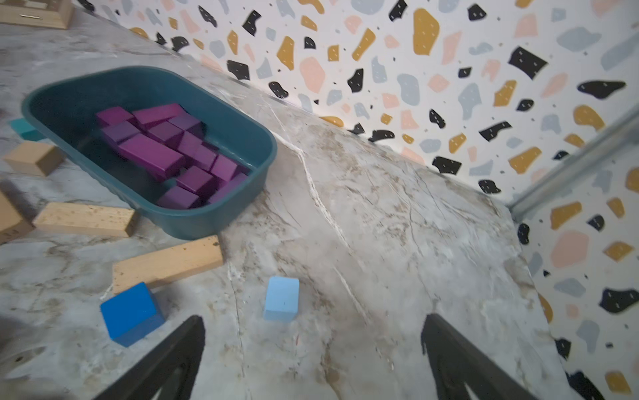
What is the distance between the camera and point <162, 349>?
The depth is 7.3 cm.

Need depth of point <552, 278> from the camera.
Estimated at 34.8 cm.

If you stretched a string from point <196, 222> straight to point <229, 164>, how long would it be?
The distance is about 10.7 cm.

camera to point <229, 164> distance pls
Somewhere near 29.4 cm.

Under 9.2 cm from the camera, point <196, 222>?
no

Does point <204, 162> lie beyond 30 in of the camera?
no

